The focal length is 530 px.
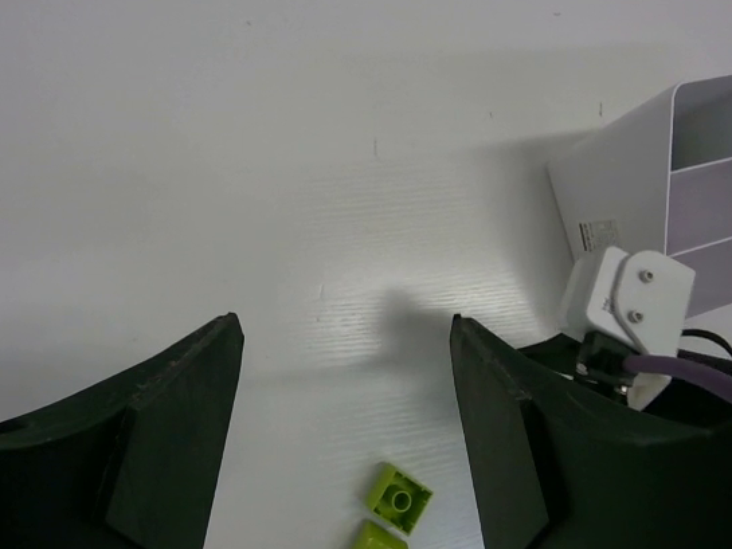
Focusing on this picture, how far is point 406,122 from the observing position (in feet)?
1.310

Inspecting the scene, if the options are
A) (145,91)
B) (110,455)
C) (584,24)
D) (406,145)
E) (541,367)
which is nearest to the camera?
(110,455)

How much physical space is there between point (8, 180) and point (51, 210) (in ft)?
0.102

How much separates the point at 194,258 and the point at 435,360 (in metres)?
0.183

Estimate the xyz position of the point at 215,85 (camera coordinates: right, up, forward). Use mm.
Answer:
(-106, 133, 367)

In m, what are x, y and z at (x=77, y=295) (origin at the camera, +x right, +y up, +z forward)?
(-0.181, -0.013, 0.329)

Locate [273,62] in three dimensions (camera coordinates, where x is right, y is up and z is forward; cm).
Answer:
(-6.8, 15.5, 37.9)

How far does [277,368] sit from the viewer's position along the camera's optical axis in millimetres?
354

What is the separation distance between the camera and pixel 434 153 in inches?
15.83

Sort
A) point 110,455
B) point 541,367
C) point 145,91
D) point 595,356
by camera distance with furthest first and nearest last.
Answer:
point 145,91 → point 595,356 → point 541,367 → point 110,455

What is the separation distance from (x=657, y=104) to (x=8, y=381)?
0.424 meters

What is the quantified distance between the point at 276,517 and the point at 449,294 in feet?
0.631

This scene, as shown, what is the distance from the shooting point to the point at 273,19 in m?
0.383

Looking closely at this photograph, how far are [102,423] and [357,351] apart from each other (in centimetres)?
29.7

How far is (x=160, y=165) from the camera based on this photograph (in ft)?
1.151

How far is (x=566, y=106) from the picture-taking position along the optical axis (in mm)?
438

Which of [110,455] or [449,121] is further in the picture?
[449,121]

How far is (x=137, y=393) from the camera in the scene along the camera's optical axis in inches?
3.57

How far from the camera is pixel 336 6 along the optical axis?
15.62 inches

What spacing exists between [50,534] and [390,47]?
403 millimetres

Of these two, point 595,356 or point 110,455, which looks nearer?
point 110,455

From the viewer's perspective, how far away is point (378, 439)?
365mm
